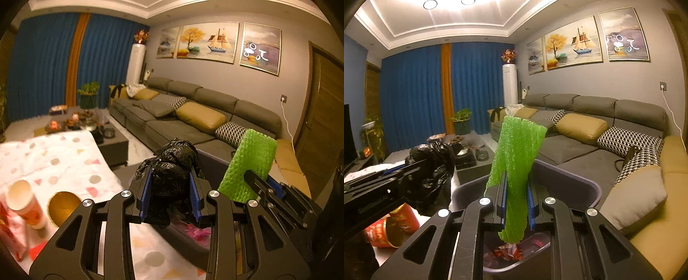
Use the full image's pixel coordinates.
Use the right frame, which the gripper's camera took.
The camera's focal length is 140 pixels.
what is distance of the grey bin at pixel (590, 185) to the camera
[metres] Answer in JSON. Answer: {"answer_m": 0.209}
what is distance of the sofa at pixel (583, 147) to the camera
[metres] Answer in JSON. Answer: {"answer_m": 1.247}
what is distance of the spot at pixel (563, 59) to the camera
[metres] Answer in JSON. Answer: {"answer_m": 1.930}
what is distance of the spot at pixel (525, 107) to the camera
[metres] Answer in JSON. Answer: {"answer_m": 2.615}
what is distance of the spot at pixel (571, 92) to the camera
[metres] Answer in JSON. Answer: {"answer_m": 1.972}
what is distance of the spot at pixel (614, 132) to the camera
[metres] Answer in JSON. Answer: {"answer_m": 1.034}
